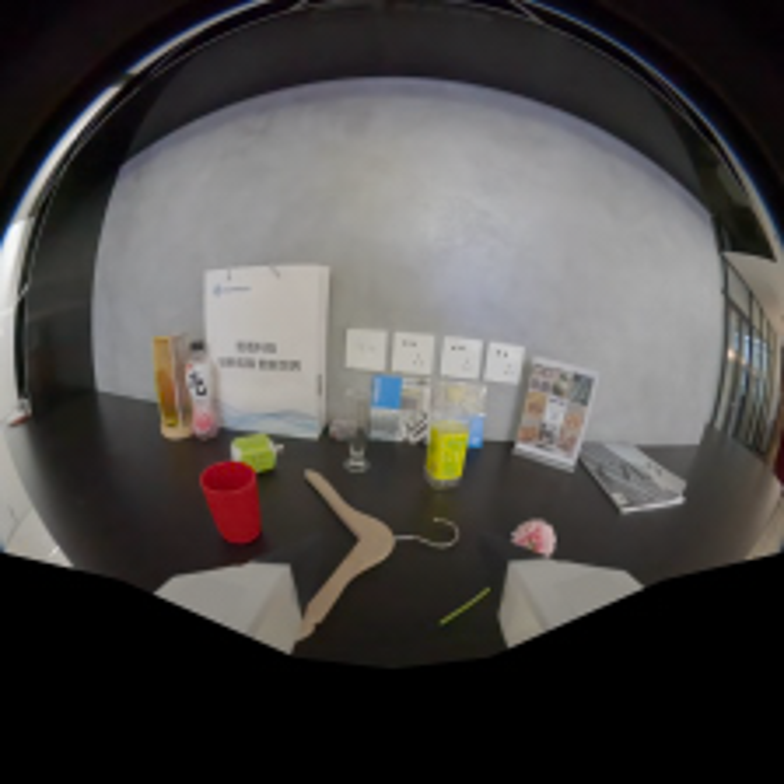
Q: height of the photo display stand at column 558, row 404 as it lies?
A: 19.4 centimetres.
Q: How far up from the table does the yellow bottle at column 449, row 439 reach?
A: 11.5 centimetres.
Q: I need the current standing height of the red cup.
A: 9.0 centimetres.
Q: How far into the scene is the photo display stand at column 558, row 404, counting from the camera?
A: 56.4 centimetres.
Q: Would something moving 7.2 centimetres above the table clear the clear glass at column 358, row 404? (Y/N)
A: N.
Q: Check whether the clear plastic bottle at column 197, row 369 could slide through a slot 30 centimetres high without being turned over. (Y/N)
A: Y.
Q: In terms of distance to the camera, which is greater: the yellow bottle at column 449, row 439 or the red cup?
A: The yellow bottle.
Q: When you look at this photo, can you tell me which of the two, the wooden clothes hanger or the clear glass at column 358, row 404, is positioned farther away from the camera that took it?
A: The clear glass.
